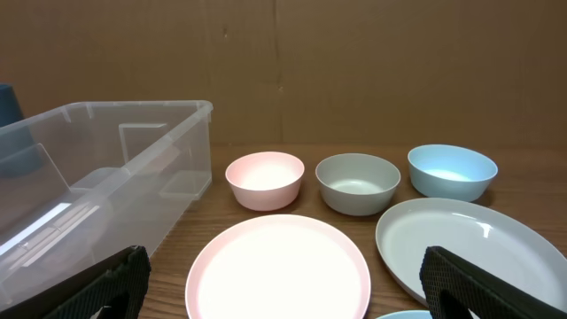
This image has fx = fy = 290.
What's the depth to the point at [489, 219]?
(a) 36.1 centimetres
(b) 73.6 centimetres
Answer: a
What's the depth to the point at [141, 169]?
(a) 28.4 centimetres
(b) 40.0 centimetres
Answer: a
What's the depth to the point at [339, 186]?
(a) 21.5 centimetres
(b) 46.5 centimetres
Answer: b
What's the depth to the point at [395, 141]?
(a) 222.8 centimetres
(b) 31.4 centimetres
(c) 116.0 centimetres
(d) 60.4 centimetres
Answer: d
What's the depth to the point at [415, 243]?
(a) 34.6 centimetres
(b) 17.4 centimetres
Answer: a
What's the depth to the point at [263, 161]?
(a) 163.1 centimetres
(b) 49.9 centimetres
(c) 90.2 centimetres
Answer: b
